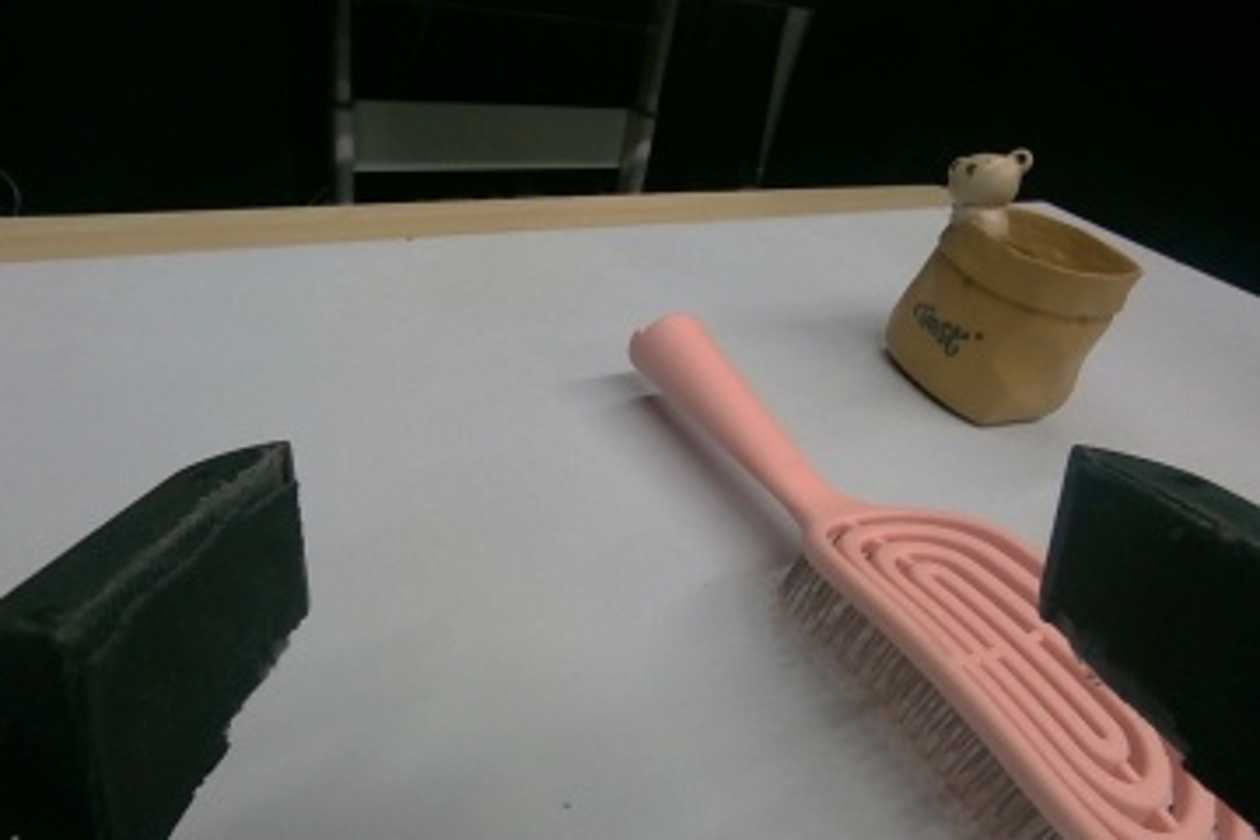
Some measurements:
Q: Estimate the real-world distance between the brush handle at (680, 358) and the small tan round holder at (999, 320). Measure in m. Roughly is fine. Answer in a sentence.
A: The real-world distance between the brush handle at (680, 358) and the small tan round holder at (999, 320) is approximately 0.14 m.
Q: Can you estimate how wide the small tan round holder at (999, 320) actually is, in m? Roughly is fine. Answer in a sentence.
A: The span of the small tan round holder at (999, 320) from edge to edge is 0.08 m.
